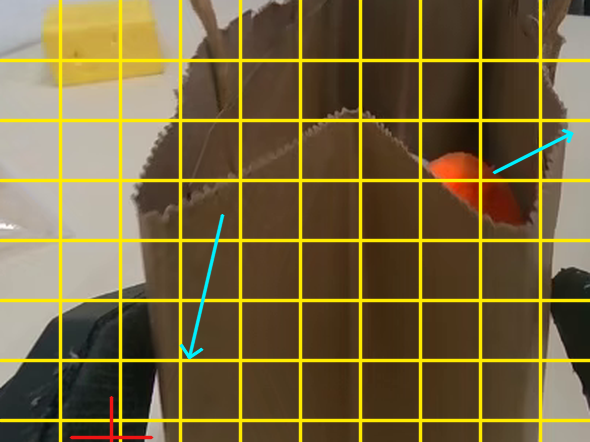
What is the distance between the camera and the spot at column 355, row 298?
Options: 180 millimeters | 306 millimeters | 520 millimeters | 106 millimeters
106 millimeters

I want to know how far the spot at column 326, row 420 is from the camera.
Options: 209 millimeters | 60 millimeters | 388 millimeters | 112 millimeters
112 millimeters

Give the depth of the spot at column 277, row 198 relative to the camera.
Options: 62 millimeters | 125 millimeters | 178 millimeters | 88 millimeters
88 millimeters

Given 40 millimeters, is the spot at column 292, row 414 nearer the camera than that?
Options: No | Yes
No

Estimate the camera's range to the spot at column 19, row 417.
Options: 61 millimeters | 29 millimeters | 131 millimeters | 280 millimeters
61 millimeters

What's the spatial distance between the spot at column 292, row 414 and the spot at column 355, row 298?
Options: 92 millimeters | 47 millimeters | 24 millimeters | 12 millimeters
24 millimeters

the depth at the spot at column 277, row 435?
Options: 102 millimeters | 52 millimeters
102 millimeters

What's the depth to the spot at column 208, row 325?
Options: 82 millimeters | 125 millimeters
82 millimeters

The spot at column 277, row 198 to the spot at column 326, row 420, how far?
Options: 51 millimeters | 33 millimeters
51 millimeters

